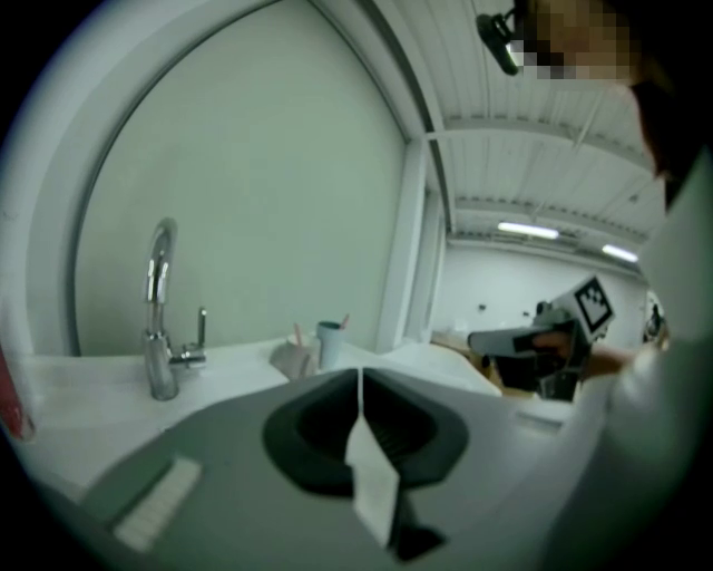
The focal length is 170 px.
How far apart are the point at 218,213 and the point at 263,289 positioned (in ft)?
0.840

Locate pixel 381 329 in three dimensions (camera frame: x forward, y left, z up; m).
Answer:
(1.357, -0.198, -0.369)

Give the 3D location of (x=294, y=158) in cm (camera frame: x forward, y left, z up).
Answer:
(49.5, 22.4, 44.9)

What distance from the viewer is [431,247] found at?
7.165ft

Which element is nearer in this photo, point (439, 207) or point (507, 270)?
point (439, 207)

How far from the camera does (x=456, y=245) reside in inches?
152.62

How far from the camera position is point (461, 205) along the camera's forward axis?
2.637 meters

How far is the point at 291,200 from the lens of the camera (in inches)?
20.71

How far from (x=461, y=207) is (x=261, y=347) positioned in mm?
3493

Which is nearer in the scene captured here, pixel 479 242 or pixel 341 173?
pixel 341 173

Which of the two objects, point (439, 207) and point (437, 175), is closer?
point (437, 175)

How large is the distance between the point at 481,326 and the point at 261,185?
15.219ft

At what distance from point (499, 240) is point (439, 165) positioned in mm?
2744

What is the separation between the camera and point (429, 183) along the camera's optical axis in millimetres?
2092

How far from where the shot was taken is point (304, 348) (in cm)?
33.5

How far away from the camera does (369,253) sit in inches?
41.15

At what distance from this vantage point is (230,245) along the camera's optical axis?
385mm
